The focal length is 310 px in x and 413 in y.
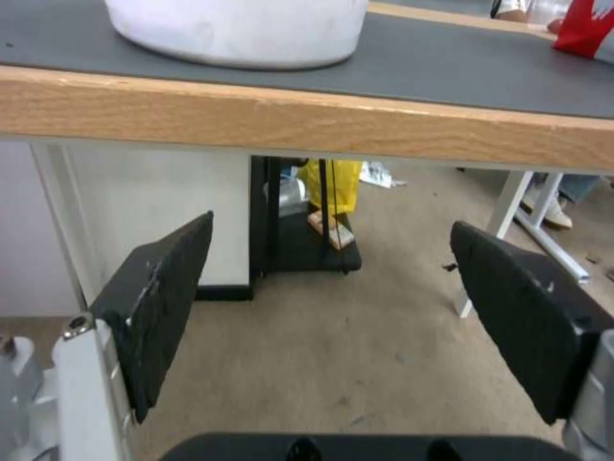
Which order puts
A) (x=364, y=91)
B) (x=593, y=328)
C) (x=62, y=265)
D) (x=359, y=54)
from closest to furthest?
(x=593, y=328) → (x=364, y=91) → (x=359, y=54) → (x=62, y=265)

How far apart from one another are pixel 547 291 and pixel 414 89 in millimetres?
156

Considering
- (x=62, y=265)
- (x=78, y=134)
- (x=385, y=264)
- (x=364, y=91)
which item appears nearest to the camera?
(x=78, y=134)

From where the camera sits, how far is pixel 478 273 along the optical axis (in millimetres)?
106

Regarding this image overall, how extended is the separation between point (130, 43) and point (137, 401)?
0.207 meters

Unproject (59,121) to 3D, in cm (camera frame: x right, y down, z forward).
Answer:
(-13.1, -4.4, 16.4)

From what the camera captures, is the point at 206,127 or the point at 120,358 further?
the point at 206,127

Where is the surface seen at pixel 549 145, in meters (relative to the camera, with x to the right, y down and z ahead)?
(0.162, -0.043, 0.207)

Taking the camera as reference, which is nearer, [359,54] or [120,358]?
[120,358]

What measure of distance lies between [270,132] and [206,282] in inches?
39.30

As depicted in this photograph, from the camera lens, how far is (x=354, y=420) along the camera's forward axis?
887 millimetres

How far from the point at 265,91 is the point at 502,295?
0.461 ft

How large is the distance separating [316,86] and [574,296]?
15.2 cm

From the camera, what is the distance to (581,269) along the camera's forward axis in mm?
1450

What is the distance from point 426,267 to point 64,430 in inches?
56.73

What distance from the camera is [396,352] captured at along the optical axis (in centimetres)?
105.4

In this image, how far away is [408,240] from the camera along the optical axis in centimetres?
150.3

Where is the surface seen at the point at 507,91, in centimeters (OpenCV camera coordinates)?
(15.7, -8.2, 24.2)

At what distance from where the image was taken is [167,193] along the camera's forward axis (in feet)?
3.101

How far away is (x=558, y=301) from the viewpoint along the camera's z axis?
0.259 feet

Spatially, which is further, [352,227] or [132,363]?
[352,227]

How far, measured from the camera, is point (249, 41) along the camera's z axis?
193 mm

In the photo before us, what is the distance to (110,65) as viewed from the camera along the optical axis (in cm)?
18.0
